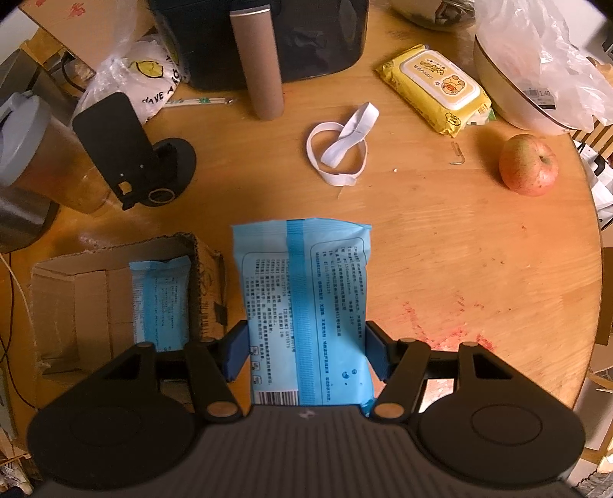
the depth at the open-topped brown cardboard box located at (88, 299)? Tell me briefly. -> 0.275 meters, roughly.
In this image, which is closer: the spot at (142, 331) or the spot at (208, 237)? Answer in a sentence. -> It's the spot at (142, 331).
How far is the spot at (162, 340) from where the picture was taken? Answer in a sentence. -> The depth is 0.239 meters.
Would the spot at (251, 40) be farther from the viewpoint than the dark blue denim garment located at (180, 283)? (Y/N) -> This image doesn't seem to have a dark blue denim garment in it.
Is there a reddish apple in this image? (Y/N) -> Y
